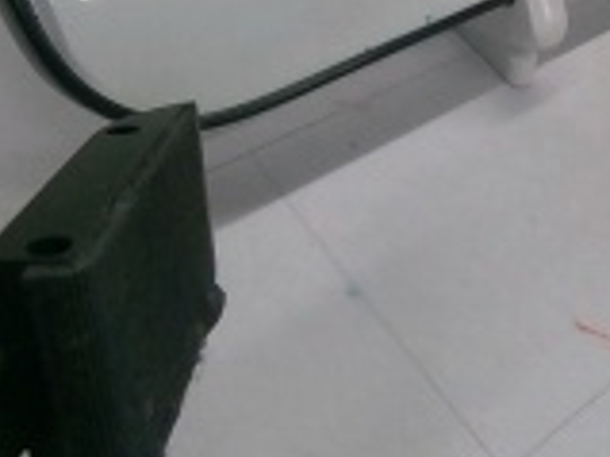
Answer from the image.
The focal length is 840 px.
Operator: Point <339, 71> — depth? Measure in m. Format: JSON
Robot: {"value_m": 0.182}
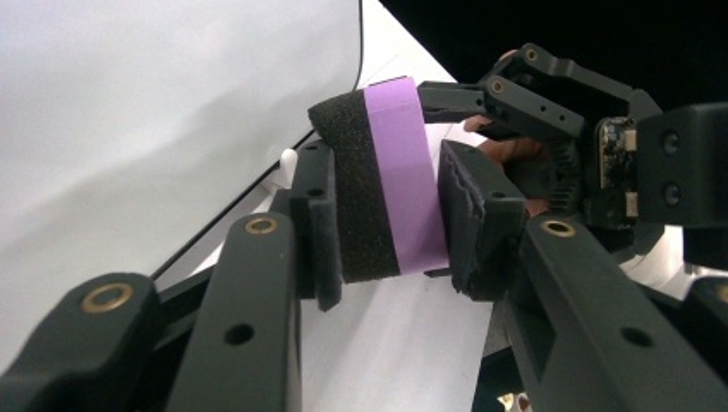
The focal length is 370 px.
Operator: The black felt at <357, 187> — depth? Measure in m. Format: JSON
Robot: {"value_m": 0.121}
